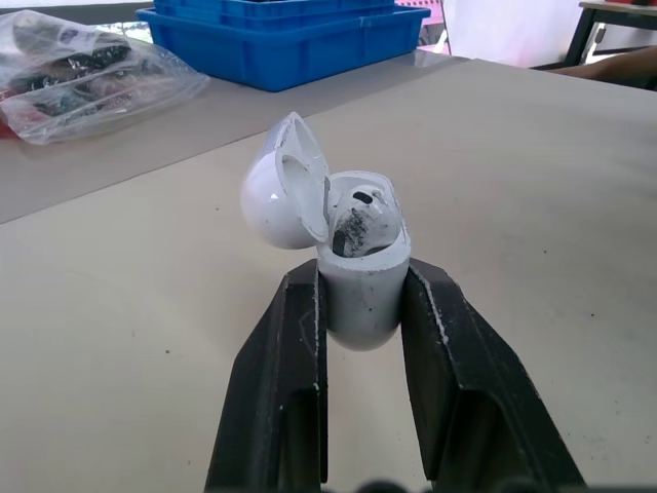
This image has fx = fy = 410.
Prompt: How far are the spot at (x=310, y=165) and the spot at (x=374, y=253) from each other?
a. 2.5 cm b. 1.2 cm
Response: a

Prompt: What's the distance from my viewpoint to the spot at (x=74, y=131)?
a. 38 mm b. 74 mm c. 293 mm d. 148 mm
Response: c

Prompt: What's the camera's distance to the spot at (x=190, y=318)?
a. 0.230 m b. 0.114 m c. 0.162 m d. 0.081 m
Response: c

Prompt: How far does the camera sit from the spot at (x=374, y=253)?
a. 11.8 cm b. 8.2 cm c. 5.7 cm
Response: b

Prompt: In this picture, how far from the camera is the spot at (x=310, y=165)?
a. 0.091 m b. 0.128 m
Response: a

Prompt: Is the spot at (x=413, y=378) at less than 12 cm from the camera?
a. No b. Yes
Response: b

